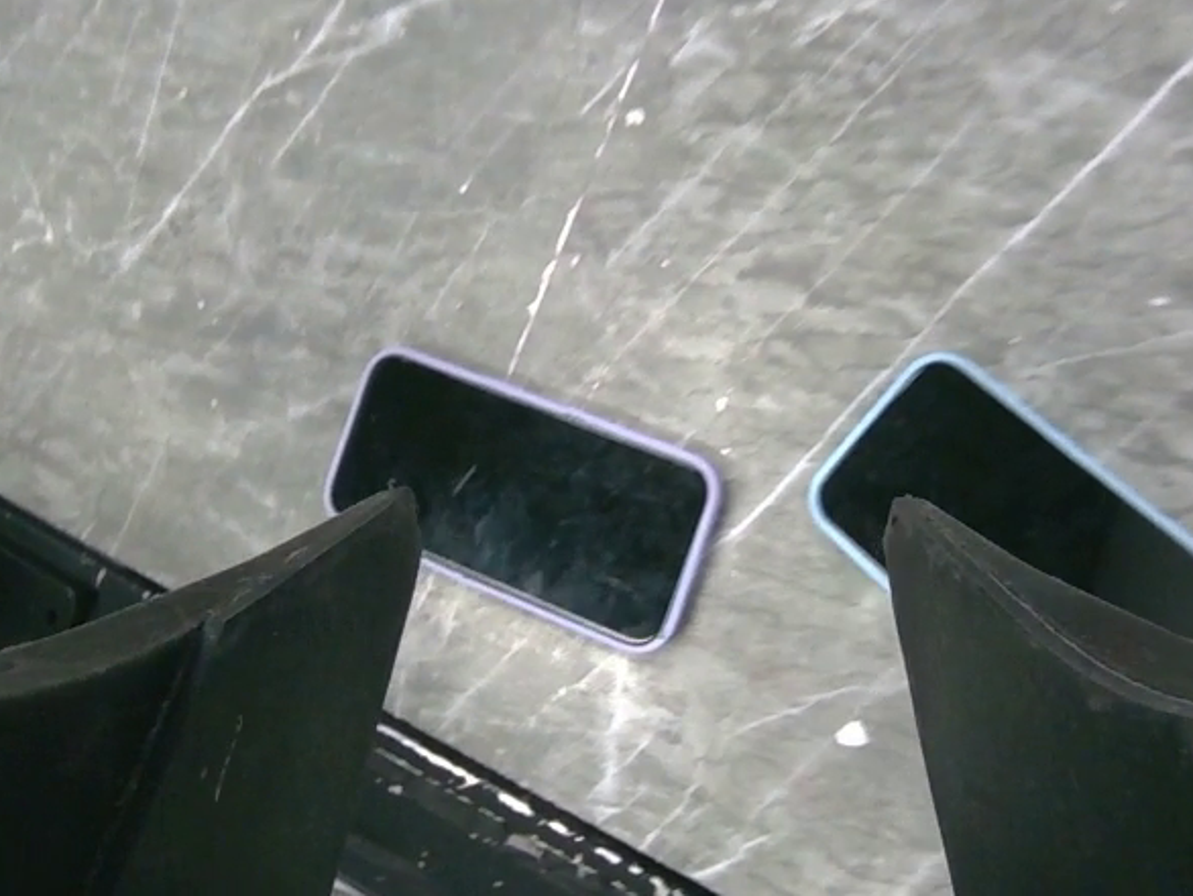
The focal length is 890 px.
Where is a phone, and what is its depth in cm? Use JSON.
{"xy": [566, 504], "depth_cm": 33.2}
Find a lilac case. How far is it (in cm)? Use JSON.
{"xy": [573, 416], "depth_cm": 33.4}
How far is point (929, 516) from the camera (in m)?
0.13
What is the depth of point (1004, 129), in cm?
31.5
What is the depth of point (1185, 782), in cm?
6.1
